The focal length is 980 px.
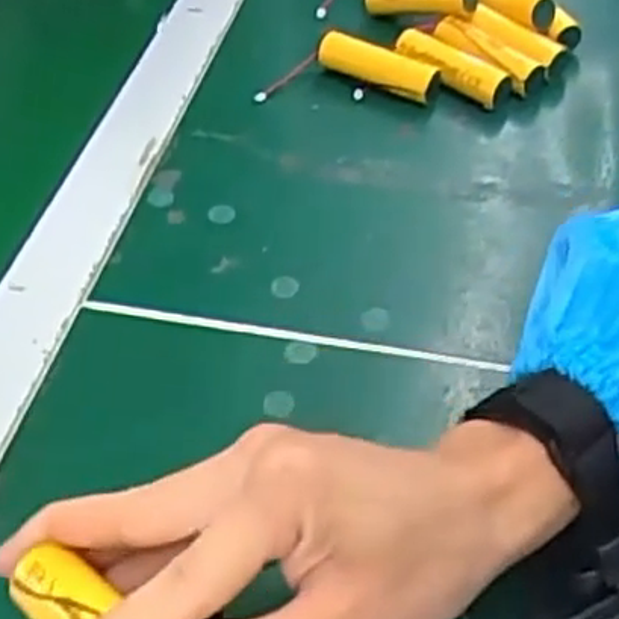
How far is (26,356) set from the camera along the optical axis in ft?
1.433

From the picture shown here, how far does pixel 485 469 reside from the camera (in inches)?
12.40

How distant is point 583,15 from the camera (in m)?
0.626

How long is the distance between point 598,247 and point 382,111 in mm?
218

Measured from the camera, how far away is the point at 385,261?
18.38 inches

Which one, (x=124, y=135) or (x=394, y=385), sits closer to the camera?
(x=394, y=385)

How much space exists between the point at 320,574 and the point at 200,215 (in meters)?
0.251

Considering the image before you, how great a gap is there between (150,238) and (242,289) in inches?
2.29

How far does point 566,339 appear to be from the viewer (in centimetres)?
34.9

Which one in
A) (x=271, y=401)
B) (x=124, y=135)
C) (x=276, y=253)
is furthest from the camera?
(x=124, y=135)

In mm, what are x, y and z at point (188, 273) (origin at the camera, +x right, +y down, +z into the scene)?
(-57, -18, 470)

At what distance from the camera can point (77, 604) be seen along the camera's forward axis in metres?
0.298

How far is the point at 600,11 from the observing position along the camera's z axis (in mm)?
632

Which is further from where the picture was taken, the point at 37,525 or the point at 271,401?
the point at 271,401

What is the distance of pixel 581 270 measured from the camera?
35.3 cm

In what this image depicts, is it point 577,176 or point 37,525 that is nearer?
point 37,525

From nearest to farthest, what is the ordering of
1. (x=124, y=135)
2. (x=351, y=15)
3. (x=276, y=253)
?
(x=276, y=253)
(x=124, y=135)
(x=351, y=15)

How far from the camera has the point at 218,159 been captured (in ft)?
1.715

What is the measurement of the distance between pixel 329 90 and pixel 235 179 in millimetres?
90

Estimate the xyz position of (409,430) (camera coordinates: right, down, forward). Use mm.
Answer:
(42, 49, 414)

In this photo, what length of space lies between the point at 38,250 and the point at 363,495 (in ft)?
0.832

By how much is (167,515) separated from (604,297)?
0.547ft

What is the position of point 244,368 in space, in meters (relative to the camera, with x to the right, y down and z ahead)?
(-0.028, 0.024, 0.434)
